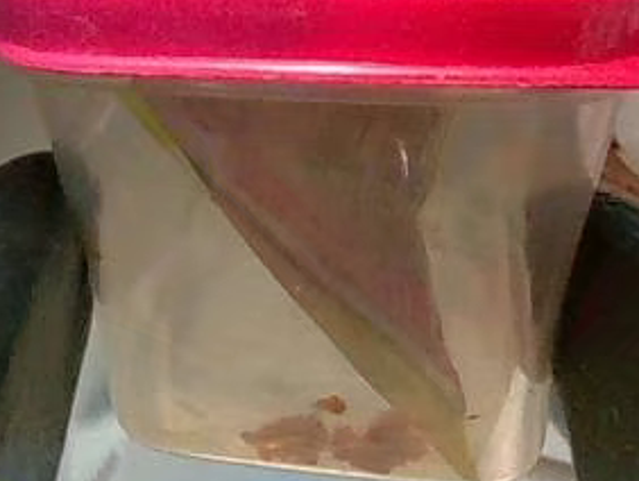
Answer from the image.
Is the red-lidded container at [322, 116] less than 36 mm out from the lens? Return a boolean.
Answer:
False
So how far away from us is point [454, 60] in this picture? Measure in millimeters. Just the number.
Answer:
66
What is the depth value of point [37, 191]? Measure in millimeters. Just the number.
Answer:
85
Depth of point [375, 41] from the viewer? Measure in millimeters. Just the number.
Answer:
67
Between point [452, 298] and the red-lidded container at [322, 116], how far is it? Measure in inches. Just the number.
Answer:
0.9
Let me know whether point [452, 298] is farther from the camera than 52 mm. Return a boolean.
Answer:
True
